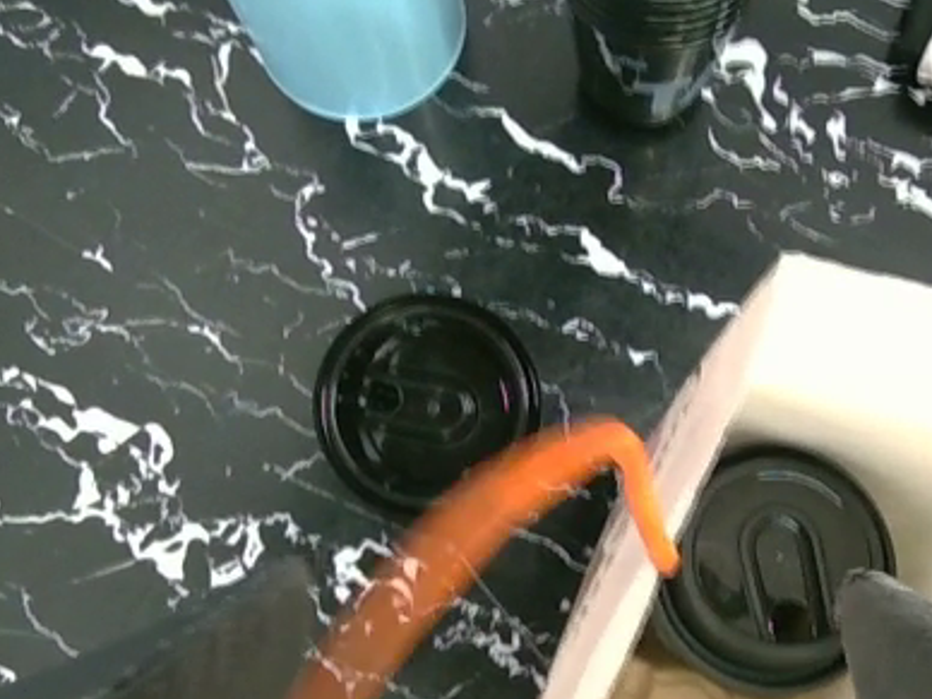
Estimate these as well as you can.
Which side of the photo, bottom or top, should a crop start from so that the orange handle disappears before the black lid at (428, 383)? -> bottom
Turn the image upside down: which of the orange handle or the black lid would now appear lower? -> the black lid
